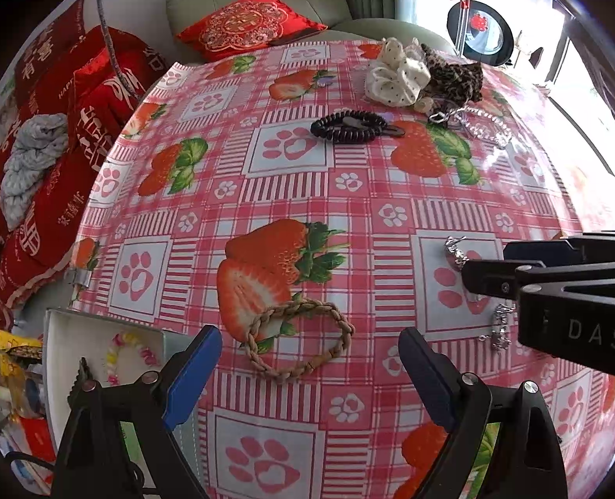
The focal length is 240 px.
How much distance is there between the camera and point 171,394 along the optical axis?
0.199ft

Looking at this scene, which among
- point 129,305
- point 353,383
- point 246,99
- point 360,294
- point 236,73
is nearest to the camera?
point 353,383

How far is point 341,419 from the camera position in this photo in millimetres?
111

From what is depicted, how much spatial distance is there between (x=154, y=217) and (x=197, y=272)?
0.276ft

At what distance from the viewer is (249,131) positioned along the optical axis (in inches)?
8.54

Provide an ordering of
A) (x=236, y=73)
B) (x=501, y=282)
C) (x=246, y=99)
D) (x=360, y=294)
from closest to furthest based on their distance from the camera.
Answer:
(x=501, y=282) < (x=360, y=294) < (x=246, y=99) < (x=236, y=73)

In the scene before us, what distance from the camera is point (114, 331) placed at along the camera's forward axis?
0.14 metres

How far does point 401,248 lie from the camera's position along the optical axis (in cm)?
14.7

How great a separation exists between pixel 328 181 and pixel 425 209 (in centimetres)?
7.4

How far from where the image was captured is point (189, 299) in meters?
0.15

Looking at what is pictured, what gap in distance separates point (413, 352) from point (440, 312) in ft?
0.17

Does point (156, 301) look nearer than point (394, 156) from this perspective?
Yes

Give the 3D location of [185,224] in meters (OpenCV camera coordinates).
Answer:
(-0.101, -0.022, 0.181)

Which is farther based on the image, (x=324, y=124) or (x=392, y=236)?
(x=324, y=124)

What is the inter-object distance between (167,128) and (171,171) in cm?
10.8

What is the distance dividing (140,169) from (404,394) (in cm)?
33.8

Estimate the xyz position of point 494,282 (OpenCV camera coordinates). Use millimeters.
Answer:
(93, 15, 93)

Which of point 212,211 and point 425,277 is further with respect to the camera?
point 212,211

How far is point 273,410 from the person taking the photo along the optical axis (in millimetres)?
117

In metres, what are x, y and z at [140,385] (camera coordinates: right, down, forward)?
(-0.060, 0.048, 0.060)

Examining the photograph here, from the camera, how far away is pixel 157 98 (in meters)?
0.29

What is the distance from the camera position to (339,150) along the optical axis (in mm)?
188

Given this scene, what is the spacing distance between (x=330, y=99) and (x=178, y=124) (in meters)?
0.20
